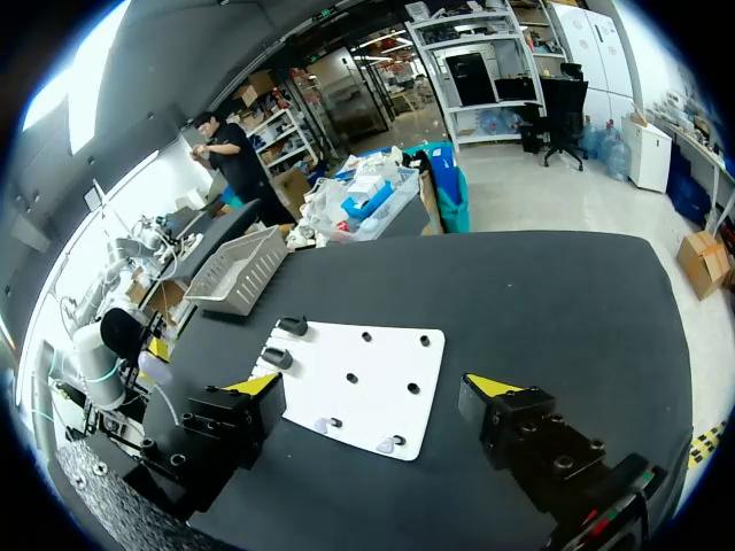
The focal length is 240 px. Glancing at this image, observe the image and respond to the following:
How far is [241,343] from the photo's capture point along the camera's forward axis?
44.6 cm

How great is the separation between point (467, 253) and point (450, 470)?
0.308m

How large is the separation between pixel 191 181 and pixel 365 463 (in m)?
5.257

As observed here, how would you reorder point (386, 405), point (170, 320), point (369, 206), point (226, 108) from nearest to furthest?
point (386, 405) < point (369, 206) < point (170, 320) < point (226, 108)

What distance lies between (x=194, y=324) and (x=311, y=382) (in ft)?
1.893

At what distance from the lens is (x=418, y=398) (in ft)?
0.794

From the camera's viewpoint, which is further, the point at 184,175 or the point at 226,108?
the point at 184,175

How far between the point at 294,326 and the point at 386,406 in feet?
0.633

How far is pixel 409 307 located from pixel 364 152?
4.111 metres

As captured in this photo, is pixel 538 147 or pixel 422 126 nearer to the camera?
pixel 538 147

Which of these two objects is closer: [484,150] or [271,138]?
[484,150]

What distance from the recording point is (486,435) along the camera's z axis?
2.77 inches

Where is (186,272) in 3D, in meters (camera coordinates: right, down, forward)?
(-1.118, -0.094, 1.143)

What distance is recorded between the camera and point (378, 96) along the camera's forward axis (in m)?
3.967

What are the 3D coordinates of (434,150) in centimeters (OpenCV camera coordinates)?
(33.4, -74.0, 112.4)

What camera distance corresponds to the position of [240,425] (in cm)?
6.1

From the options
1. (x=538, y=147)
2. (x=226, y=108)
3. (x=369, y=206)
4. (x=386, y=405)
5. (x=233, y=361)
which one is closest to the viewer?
(x=386, y=405)

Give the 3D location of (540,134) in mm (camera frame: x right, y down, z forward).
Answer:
(1848, -1694, 1785)

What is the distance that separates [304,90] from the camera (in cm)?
245.6

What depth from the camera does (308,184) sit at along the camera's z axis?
2927mm

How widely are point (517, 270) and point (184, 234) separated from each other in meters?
2.293

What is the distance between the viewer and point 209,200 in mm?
3247

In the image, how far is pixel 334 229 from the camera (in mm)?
713
